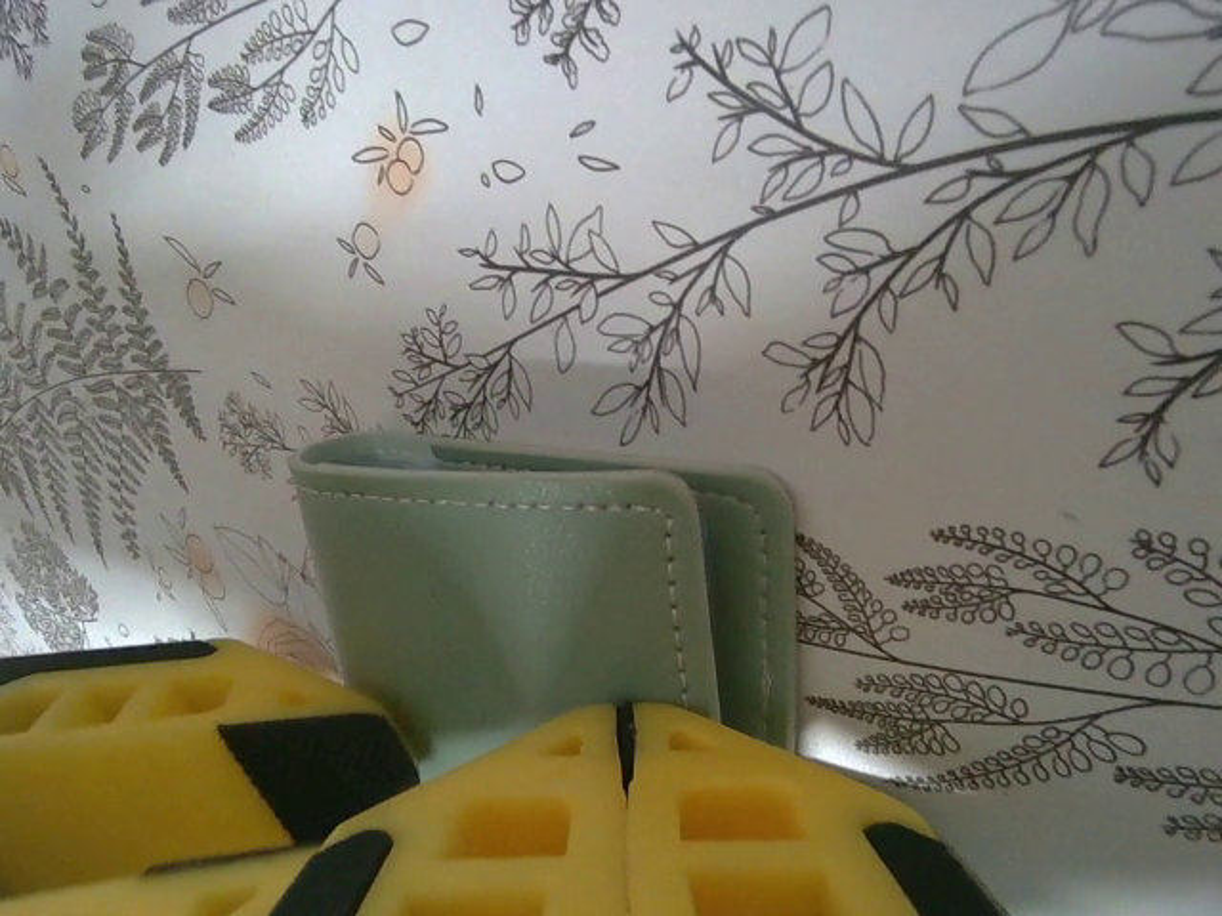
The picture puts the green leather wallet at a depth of 9.5 centimeters.
